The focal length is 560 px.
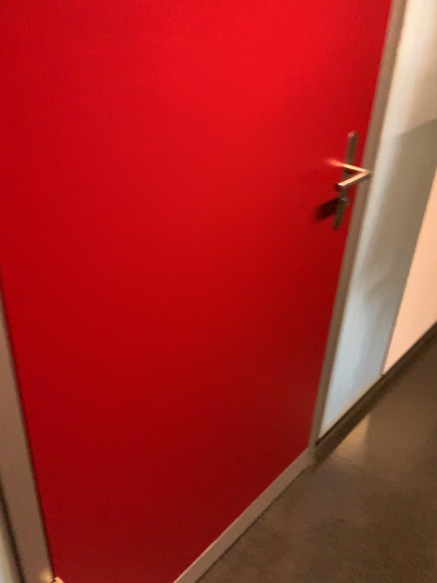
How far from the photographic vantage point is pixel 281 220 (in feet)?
3.81

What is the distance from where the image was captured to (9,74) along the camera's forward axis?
596mm

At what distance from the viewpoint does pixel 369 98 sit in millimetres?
1248

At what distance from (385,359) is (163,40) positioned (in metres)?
1.81

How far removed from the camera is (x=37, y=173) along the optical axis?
67 cm

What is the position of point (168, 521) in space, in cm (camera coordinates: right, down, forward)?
(-12, 53, 129)

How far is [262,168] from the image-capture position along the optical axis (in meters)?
1.03

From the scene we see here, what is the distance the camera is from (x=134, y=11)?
0.69 meters

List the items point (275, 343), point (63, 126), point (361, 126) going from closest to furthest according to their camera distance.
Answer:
point (63, 126), point (361, 126), point (275, 343)

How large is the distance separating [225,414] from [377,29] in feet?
2.93

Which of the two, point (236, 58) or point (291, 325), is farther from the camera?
point (291, 325)

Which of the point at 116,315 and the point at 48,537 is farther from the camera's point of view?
the point at 48,537

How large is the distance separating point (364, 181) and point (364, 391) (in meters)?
1.04

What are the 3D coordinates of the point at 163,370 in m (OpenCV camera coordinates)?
(-0.10, 0.15, 1.03)

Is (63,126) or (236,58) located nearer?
(63,126)

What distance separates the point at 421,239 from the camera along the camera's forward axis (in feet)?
6.52

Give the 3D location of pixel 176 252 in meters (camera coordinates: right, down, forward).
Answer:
(-0.07, -0.06, 0.93)

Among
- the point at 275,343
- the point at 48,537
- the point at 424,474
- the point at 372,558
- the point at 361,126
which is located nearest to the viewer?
the point at 48,537

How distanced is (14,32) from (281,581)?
148 centimetres

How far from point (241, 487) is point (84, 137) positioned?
1.15 meters

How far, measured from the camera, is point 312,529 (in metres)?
1.68

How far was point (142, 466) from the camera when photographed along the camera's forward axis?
111 centimetres

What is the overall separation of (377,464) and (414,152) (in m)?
1.03
